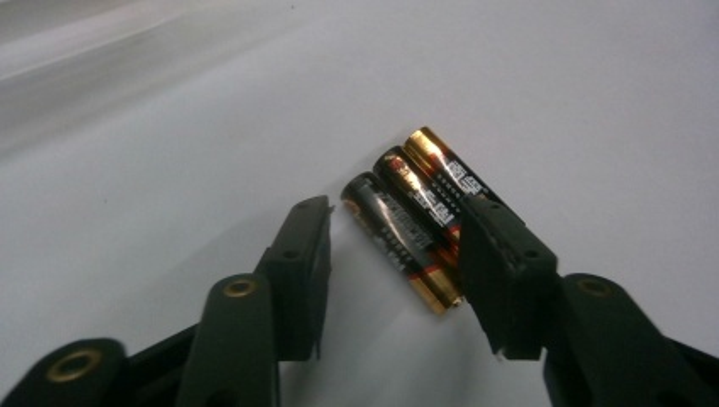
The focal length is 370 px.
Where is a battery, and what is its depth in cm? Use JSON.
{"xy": [401, 236], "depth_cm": 11.7}
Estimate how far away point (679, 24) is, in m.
0.21
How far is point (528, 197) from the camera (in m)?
0.14
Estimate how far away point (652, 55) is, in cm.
19.8
